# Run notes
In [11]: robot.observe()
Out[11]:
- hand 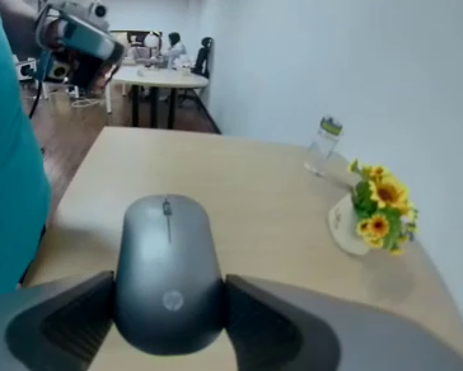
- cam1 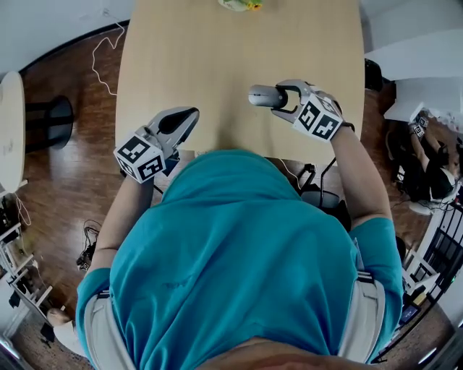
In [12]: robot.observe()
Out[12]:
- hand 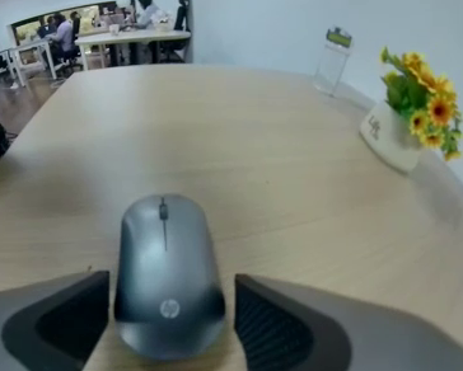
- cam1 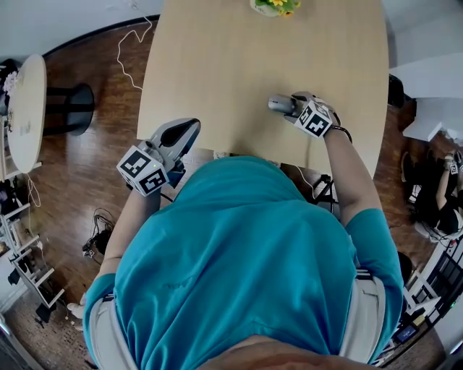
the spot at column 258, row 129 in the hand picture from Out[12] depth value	27.8 centimetres
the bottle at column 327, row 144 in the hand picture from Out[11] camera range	58.9 centimetres
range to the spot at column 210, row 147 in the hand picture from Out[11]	58.0 centimetres
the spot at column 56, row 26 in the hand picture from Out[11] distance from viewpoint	12.8 centimetres
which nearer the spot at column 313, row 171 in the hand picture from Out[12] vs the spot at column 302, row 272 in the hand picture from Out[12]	the spot at column 302, row 272 in the hand picture from Out[12]
